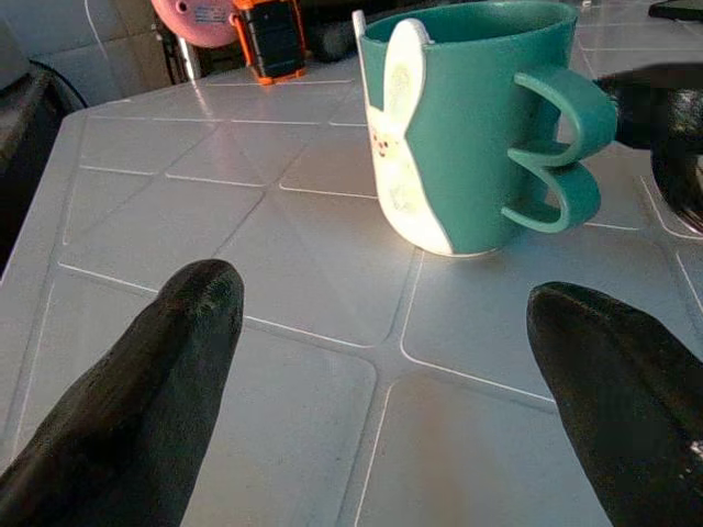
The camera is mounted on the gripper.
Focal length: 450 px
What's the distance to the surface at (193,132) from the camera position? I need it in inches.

15.7 in

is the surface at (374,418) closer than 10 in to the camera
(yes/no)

yes

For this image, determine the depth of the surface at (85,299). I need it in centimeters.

21.8 cm

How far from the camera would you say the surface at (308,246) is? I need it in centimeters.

22.6 cm

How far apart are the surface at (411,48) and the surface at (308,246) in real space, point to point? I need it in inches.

4.4 in

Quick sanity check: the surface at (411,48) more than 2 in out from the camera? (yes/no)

yes

